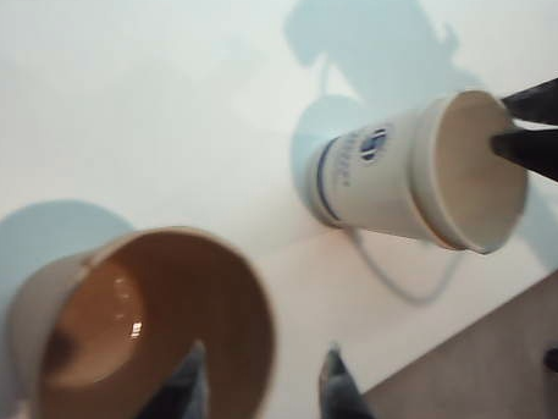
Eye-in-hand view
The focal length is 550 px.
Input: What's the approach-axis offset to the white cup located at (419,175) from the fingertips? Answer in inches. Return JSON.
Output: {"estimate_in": 5.6}
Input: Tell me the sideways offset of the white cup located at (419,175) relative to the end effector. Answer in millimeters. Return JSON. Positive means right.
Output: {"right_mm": 52}
